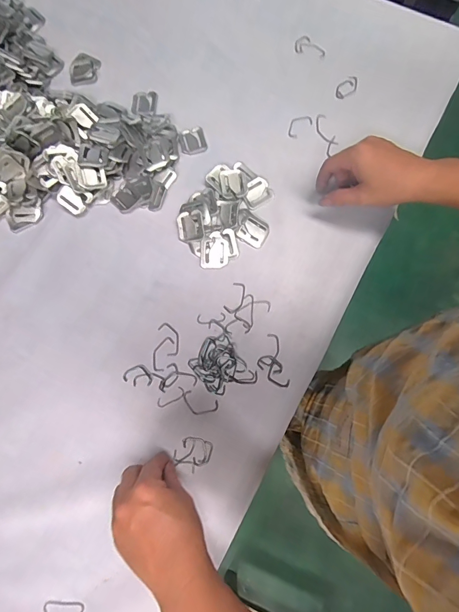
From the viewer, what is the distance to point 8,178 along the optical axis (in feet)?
1.60

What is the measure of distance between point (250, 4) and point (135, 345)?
54.6 cm

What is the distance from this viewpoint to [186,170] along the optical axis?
0.51 m

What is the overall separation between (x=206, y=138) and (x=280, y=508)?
1006mm

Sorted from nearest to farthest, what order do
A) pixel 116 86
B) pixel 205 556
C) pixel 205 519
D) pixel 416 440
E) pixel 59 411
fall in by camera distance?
pixel 416 440 → pixel 205 556 → pixel 205 519 → pixel 59 411 → pixel 116 86

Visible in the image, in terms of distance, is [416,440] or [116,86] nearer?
[416,440]

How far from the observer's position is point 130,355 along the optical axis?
454mm

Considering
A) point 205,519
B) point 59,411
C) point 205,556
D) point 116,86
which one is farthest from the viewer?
point 116,86

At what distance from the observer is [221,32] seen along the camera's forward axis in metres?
0.56

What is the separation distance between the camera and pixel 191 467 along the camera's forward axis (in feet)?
1.39

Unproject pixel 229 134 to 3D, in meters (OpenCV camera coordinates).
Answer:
(0.000, -0.237, 0.517)

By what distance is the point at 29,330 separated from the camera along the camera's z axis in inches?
18.21

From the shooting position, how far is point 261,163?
1.676 feet

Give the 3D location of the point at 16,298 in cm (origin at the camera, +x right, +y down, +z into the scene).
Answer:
(-27.0, -1.0, 47.4)

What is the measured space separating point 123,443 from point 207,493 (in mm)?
112

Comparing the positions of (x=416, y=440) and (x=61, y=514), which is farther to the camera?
(x=61, y=514)

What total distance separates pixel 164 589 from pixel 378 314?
3.505 ft

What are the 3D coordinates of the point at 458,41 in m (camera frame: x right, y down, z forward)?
(0.349, -0.402, 0.569)

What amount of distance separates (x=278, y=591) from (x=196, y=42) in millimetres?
1311

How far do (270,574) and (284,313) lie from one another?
968 millimetres

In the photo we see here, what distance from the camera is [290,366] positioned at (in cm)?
44.6

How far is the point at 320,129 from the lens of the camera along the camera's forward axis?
526 millimetres
